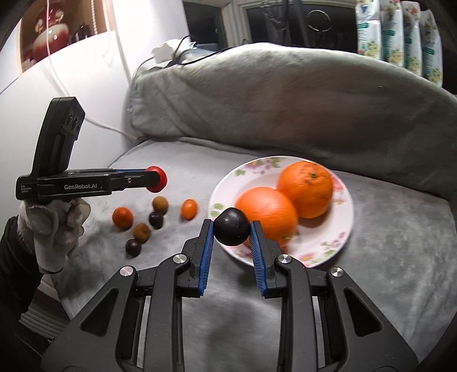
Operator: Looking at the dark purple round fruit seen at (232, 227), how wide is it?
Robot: Approximately 25 mm.
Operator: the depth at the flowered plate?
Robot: Approximately 170 mm.
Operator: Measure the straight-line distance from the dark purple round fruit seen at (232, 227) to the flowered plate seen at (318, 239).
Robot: Approximately 117 mm.
